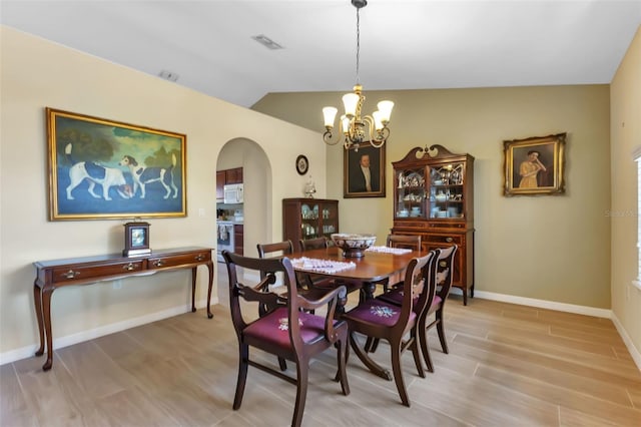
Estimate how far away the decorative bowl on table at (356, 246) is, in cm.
253.3
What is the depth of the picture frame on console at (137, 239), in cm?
286.1
